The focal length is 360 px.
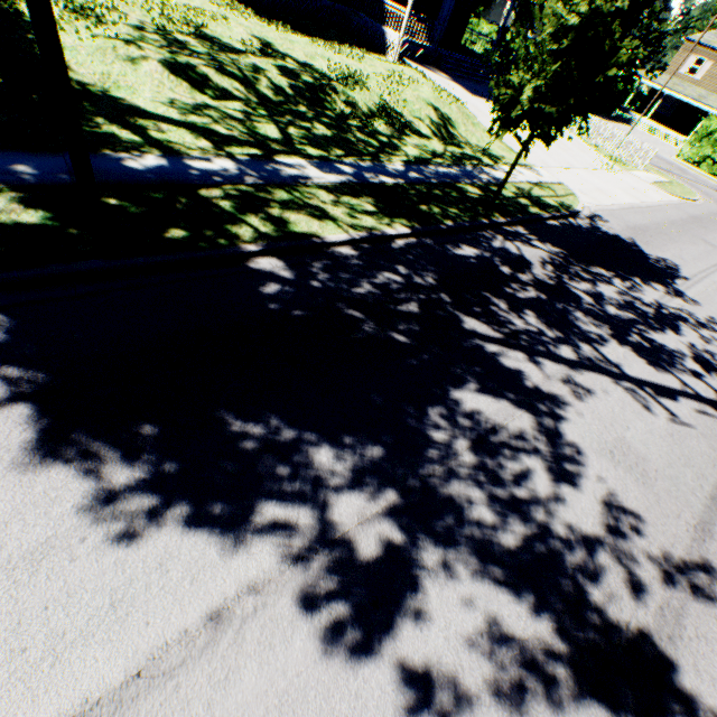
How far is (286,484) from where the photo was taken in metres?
3.66

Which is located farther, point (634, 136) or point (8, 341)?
point (634, 136)

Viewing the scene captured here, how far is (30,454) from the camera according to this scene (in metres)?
3.21

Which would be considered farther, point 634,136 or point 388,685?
point 634,136

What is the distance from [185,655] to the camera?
8.66ft

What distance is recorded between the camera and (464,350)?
592 centimetres

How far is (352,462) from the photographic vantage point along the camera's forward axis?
13.2ft

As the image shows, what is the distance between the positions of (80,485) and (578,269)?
11034mm

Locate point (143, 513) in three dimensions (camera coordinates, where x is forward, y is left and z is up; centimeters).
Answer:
(315, 189, -136)

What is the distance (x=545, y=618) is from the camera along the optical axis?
11.6ft

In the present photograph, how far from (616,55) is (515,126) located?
2.12m

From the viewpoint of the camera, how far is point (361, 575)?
3.32 meters

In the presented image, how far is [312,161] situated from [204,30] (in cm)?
749

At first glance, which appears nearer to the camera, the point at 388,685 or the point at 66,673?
the point at 66,673

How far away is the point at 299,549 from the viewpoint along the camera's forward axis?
130 inches

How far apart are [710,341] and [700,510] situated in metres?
6.07

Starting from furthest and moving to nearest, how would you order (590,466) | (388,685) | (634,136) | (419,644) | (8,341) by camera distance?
(634,136) > (590,466) > (8,341) > (419,644) > (388,685)

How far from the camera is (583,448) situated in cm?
521

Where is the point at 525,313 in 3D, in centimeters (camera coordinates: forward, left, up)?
(727, -339, 92)

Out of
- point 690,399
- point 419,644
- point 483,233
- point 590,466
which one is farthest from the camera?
point 483,233

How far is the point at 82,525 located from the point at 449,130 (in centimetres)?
1685

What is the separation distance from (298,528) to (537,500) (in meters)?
2.94

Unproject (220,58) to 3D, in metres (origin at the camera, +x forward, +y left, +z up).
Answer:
(10.71, 4.13, 8.95)
